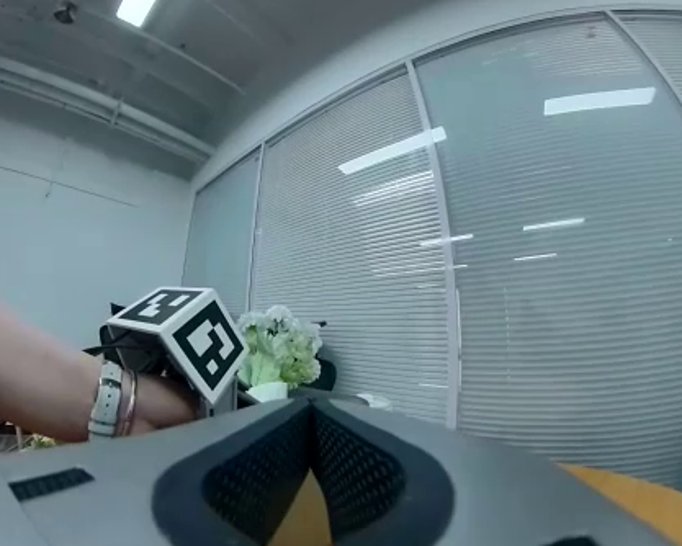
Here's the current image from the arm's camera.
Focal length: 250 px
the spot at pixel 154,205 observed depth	1937 millimeters.
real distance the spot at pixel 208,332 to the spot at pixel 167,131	2434 millimeters.
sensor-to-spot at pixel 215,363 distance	158 millimeters.
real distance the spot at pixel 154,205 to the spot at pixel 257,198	1326 millimeters.
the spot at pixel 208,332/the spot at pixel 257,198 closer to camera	The spot at pixel 208,332.
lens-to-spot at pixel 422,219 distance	890 millimeters.
